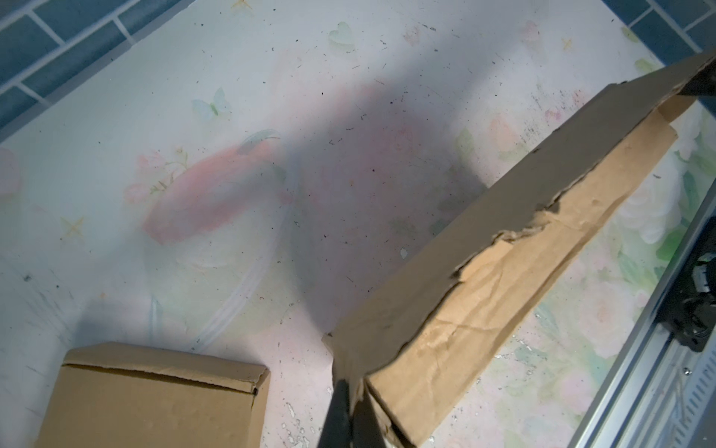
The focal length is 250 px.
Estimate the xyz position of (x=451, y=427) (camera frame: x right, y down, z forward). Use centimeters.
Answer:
(12.3, 20.3, 29.8)

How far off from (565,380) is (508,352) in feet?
0.285

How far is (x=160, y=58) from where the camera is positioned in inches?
12.16

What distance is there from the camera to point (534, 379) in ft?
1.048

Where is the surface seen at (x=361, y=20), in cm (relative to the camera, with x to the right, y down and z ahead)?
(1.9, -29.5, 35.3)

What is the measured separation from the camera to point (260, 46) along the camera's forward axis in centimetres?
32.8

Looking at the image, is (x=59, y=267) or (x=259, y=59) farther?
(x=259, y=59)

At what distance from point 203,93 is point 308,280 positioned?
0.252 meters

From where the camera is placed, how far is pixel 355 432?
6.8 centimetres

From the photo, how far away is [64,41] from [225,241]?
28.0cm

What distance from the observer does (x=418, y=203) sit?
32.8cm

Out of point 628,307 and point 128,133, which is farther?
point 628,307

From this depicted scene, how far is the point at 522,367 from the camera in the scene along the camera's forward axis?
12.56 inches

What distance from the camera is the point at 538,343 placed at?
1.070 feet

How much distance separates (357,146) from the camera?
32.7 cm

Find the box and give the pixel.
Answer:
[503,252]

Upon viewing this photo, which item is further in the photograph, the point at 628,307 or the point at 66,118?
the point at 628,307

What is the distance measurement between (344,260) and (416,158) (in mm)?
160
